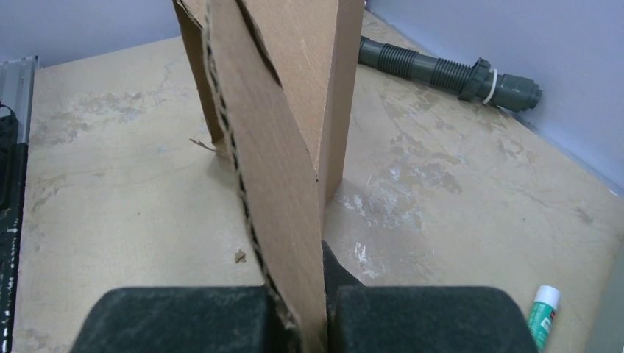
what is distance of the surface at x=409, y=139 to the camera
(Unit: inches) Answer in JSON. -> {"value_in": 19.0}
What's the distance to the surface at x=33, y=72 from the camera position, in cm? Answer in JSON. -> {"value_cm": 60.3}
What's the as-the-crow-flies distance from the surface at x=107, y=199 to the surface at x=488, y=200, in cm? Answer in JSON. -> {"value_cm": 50.0}
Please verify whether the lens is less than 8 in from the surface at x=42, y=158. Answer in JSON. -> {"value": false}
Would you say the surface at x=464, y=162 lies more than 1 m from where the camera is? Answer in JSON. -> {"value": false}
